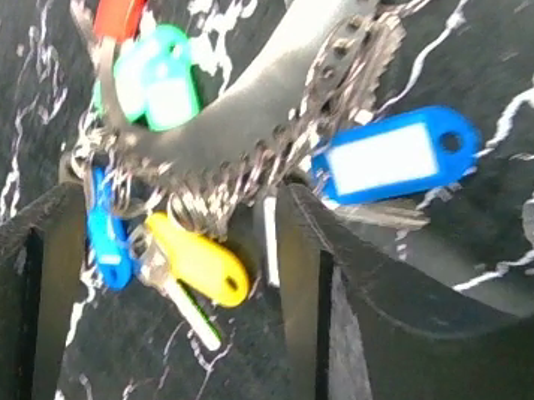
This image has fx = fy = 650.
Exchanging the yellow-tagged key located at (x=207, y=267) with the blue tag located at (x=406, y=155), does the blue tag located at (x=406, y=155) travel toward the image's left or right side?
left
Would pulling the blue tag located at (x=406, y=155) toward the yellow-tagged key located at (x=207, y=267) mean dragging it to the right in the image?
no
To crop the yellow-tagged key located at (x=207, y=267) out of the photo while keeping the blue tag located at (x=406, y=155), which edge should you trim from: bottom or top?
bottom
